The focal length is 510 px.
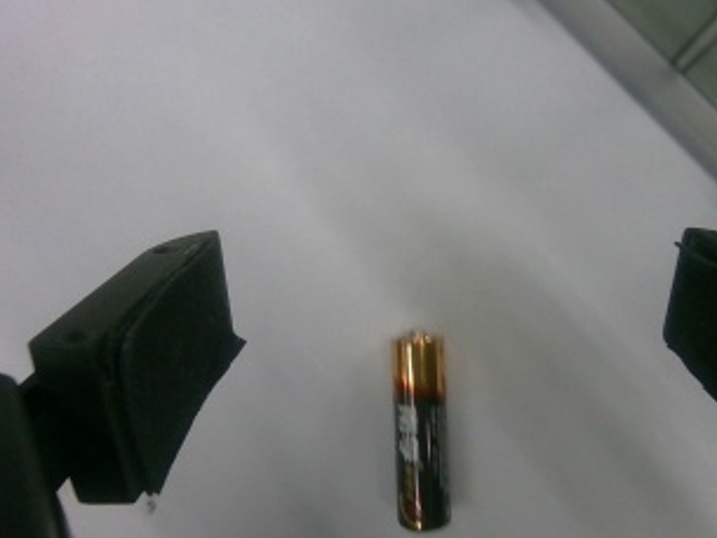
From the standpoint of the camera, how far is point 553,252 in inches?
5.39

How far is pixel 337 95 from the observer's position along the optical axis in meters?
0.149

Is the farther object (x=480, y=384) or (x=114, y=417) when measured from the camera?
(x=480, y=384)

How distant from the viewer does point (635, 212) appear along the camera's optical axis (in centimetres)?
13.4

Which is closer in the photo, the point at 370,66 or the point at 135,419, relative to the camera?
the point at 135,419

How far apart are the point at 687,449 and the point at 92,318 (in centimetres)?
14.3

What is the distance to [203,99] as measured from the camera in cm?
15.6

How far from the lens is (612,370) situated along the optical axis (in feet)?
0.437

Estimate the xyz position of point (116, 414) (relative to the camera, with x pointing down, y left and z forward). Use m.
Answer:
(0.018, 0.030, 0.067)

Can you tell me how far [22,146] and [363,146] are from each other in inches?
4.13

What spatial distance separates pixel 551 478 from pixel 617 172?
0.282 feet

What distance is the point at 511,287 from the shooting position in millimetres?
139

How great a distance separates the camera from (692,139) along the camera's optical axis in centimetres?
13.2

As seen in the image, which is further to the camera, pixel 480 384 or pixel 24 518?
pixel 480 384

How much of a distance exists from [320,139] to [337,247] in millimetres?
32

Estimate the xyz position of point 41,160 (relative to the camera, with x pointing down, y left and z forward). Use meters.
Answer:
(-0.033, 0.095, 0.164)

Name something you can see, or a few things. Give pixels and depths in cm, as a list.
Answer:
- single copper-and-black cylindrical battery (419, 431): 12.9 cm

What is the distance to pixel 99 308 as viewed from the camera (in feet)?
0.241
